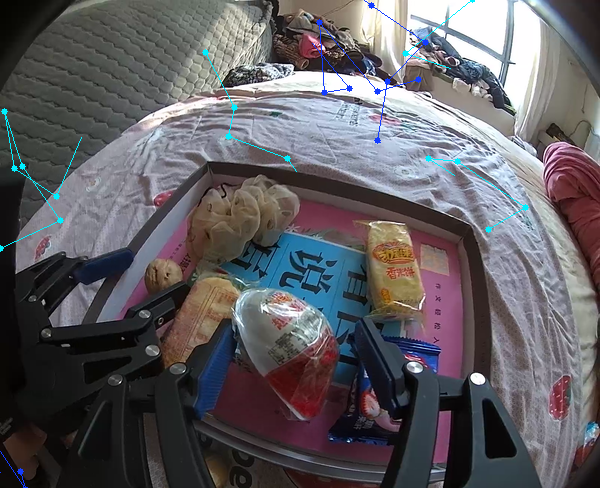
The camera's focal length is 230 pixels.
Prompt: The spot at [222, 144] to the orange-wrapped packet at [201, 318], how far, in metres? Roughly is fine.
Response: 0.29 metres.

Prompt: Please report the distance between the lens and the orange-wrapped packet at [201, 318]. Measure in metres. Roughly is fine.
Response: 0.13 metres.

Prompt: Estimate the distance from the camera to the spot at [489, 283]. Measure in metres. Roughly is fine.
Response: 0.18 metres.

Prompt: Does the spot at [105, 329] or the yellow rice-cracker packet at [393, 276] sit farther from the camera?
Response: The yellow rice-cracker packet at [393, 276].

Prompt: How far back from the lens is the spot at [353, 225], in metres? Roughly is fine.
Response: 0.22 metres.

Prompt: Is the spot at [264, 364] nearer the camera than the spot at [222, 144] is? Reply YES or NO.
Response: YES.

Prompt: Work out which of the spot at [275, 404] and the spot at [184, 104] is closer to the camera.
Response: The spot at [275, 404].

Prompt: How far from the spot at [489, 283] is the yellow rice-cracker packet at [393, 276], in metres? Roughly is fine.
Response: 0.13 metres.

